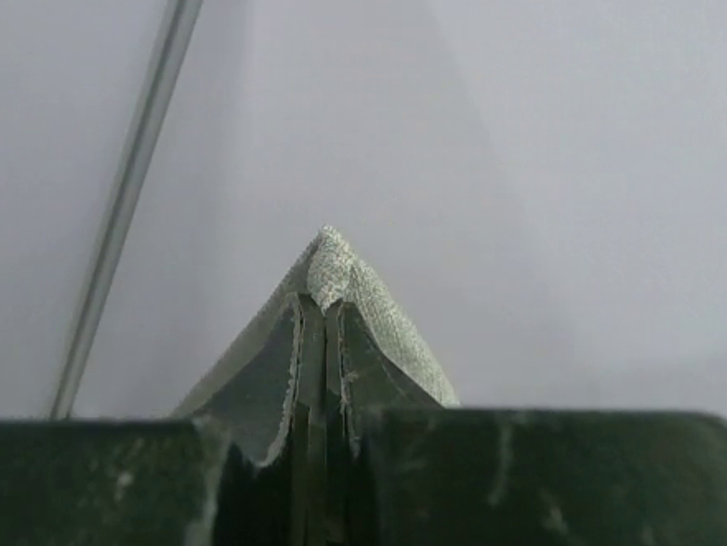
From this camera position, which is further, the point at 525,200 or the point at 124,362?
the point at 124,362

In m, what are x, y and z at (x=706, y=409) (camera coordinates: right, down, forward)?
(0.439, 0.174, 0.854)

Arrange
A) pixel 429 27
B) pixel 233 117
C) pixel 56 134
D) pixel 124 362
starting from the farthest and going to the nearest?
1. pixel 124 362
2. pixel 233 117
3. pixel 429 27
4. pixel 56 134

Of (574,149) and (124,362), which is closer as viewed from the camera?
(574,149)

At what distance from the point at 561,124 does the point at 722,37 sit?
0.187 m

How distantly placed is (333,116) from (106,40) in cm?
26.3

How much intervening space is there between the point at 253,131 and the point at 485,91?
0.275 meters

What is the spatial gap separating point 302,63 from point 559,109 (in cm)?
29.7

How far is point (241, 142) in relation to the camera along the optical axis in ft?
2.529

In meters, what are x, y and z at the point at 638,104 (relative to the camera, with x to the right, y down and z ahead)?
(0.306, -0.188, 0.719)

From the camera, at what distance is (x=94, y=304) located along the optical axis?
33.77 inches

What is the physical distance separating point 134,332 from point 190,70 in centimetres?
36.9

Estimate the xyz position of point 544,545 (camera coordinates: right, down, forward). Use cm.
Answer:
(0.9, 1.3, 3.2)

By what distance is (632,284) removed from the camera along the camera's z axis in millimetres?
798

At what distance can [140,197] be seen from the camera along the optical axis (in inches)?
31.82

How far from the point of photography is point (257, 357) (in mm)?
103

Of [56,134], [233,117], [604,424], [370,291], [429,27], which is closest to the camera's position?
[604,424]

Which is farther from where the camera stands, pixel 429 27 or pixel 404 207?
pixel 404 207

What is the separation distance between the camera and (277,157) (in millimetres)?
774

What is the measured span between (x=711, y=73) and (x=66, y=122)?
2.211ft

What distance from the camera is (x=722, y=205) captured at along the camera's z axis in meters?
0.752

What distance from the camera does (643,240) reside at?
776 mm

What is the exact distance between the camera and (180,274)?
0.846 meters
